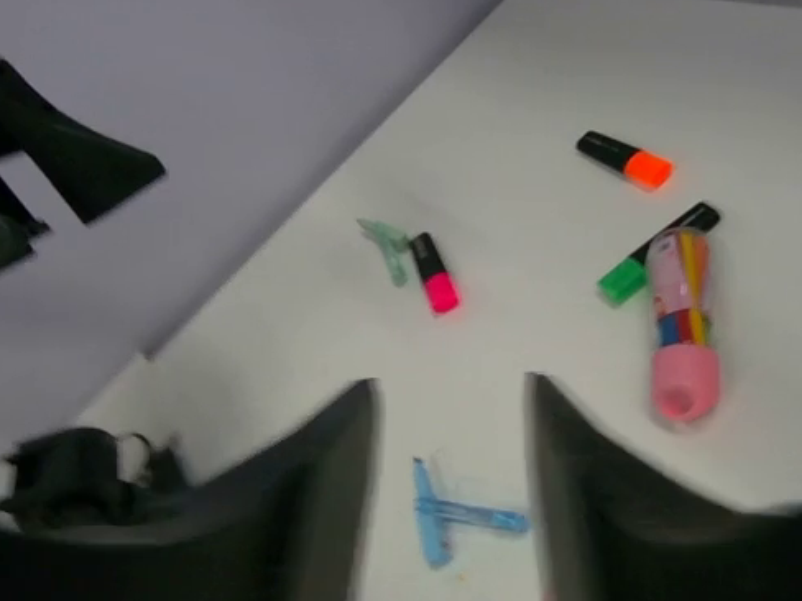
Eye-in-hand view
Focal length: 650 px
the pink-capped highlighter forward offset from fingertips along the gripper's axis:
32 cm.
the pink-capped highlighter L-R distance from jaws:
3 cm left.
